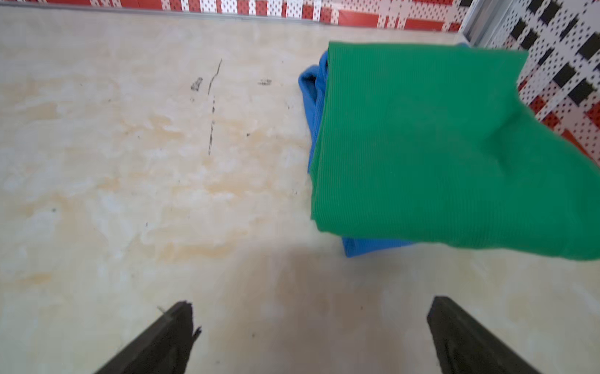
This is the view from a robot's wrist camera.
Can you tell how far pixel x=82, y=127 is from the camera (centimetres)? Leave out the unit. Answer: 24
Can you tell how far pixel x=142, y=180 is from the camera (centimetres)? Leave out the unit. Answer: 21
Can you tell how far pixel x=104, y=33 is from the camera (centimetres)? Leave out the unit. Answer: 33
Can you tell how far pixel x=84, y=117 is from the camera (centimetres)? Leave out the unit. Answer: 25
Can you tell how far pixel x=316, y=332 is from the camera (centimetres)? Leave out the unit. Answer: 16
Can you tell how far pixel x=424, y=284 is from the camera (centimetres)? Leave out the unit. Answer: 17
